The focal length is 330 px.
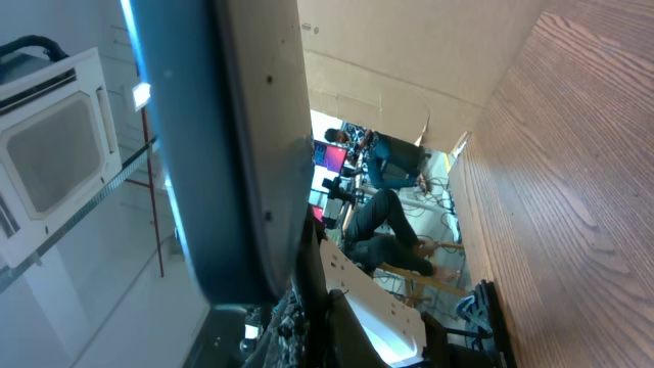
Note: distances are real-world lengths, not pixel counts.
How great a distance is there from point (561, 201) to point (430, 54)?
499 millimetres

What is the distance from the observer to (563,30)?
0.59m

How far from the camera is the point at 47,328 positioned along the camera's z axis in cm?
288.8

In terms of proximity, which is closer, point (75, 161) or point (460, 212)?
point (460, 212)

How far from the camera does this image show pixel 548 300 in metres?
0.43

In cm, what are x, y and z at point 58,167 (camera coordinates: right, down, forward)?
(-157.4, -9.1, 194.9)

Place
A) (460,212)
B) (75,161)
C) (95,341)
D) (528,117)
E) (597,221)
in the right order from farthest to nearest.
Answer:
(95,341)
(75,161)
(460,212)
(528,117)
(597,221)

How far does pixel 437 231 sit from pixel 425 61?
2.34 meters

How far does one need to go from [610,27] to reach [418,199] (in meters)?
2.84

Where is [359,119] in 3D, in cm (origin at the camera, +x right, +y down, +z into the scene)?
(10.7, -19.4, 101.5)

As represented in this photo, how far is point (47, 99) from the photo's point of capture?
1.76 metres

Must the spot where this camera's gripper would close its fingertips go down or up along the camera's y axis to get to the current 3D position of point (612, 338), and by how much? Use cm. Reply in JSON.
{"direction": "down", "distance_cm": 12.5}

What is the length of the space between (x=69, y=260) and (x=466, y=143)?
3.56 m

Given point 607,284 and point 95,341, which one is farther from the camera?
point 95,341

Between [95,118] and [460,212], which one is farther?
[95,118]

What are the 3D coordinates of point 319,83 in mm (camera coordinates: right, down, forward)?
(-14, -290, 972)

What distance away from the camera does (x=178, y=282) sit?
14.742 ft

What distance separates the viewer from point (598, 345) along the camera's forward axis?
0.35 metres

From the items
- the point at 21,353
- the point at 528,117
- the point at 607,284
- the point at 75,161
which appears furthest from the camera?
the point at 21,353

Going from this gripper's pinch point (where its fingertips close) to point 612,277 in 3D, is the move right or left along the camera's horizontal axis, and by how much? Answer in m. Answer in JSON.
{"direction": "right", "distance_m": 0.312}

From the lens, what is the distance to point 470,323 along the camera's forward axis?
0.56 m

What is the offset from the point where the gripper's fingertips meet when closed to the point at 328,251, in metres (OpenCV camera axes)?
(0.005, 0.045, 0.289)

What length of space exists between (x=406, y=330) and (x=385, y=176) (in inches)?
114.33

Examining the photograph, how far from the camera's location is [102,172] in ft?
7.68

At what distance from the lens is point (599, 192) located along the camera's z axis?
0.41 m

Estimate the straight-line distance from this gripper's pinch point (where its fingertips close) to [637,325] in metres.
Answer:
0.39

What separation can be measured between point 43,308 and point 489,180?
3.63 meters
